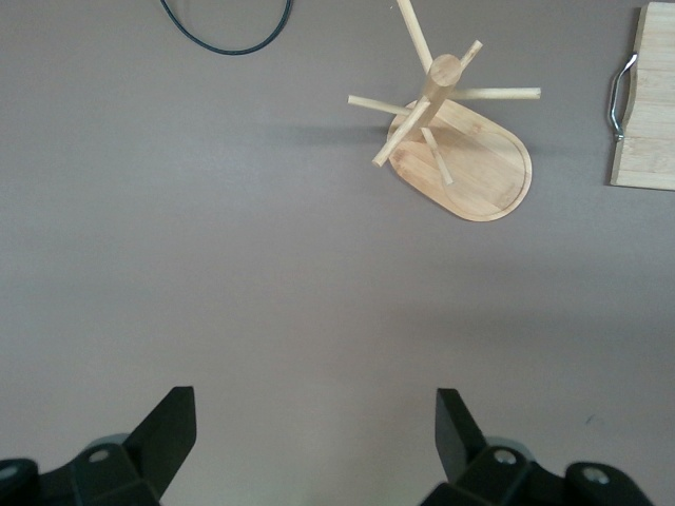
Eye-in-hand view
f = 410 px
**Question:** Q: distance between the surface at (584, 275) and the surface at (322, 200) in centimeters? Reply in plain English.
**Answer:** Measured point to point, the surface at (584, 275) and the surface at (322, 200) are 40.9 centimetres apart.

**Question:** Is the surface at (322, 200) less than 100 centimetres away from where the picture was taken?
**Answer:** Yes

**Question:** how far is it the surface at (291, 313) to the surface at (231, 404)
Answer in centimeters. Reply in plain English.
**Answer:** Measured in 3D, the distance from the surface at (291, 313) to the surface at (231, 404) is 18.9 centimetres.

